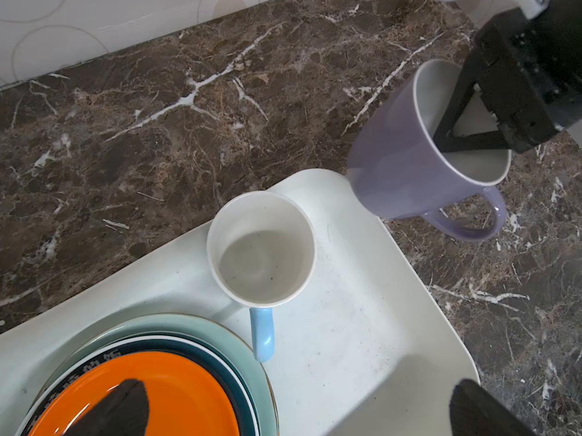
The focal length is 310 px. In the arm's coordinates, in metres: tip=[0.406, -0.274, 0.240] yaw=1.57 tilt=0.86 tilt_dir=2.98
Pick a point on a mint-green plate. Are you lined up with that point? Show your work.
Mint-green plate: pixel (259, 377)
Where the gripper would land if lowered straight down: (252, 369)
Gap right in the picture ≈ 0.007 m
Gap up in the picture ≈ -0.006 m
Picture right, in the arm's axes = (cos(yaw), sin(yaw)) = (cos(1.57), sin(1.57)) = (0.001, 1.000)
Picture up, in the arm's axes = (-sin(yaw), cos(yaw)) = (-1.000, 0.001)
Move = gap right × picture right + gap up × picture up = 0.007 × (0.001, 1.000) + (-0.006) × (-1.000, 0.001) = (0.006, 0.007) m
Target = tip + move = (0.406, -0.274) + (0.006, 0.007) = (0.412, -0.267) m
Length of the move = √(0.006² + 0.007²) = 0.009 m
Lined up (within 0.02 m)? 0.009 < 0.02, so yes
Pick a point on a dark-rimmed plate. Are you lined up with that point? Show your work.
Dark-rimmed plate: pixel (248, 403)
Where the gripper would land if lowered straight down: (252, 369)
Gap right in the picture ≈ -0.003 m
Gap up in the picture ≈ -0.025 m
Picture right, in the arm's axes = (cos(yaw), sin(yaw)) = (cos(1.57), sin(1.57)) = (0.001, 1.000)
Picture up, in the arm's axes = (-sin(yaw), cos(yaw)) = (-1.000, 0.001)
Move = gap right × picture right + gap up × picture up = -0.003 × (0.001, 1.000) + (-0.025) × (-1.000, 0.001) = (0.025, -0.003) m
Target = tip + move = (0.406, -0.274) + (0.025, -0.003) = (0.431, -0.277) m
Length of the move = √(0.025² + (-0.003)²) = 0.025 m
Lined up (within 0.02 m)? 0.025 ≥ 0.02, so no
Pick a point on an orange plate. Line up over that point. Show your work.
Orange plate: pixel (185, 423)
Where the gripper would land if lowered straight down: (252, 369)
Gap right in the picture ≈ -0.052 m
Gap up in the picture ≈ -0.036 m
Picture right, in the arm's axes = (cos(yaw), sin(yaw)) = (cos(1.57), sin(1.57)) = (0.001, 1.000)
Picture up, in the arm's axes = (-sin(yaw), cos(yaw)) = (-1.000, 0.001)
Move = gap right × picture right + gap up × picture up = -0.052 × (0.001, 1.000) + (-0.036) × (-1.000, 0.001) = (0.036, -0.052) m
Target = tip + move = (0.406, -0.274) + (0.036, -0.052) = (0.442, -0.326) m
Length of the move = √(0.036² + (-0.052)²) = 0.063 m
Already lined up (within 0.02 m)? 0.063 ≥ 0.02, so no
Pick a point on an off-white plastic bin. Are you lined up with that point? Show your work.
Off-white plastic bin: pixel (363, 350)
Where the gripper would land if lowered straight down: (252, 369)
Gap right in the picture ≈ 0.117 m
Gap up in the picture ≈ 0.014 m
Picture right, in the arm's axes = (cos(yaw), sin(yaw)) = (cos(1.57), sin(1.57)) = (0.001, 1.000)
Picture up, in the arm's axes = (-sin(yaw), cos(yaw)) = (-1.000, 0.001)
Move = gap right × picture right + gap up × picture up = 0.117 × (0.001, 1.000) + 0.014 × (-1.000, 0.001) = (-0.014, 0.117) m
Target = tip + move = (0.406, -0.274) + (-0.014, 0.117) = (0.392, -0.157) m
Length of the move = √((-0.014)² + 0.117²) = 0.118 m
Lined up (within 0.02 m)? 0.118 ≥ 0.02, so no
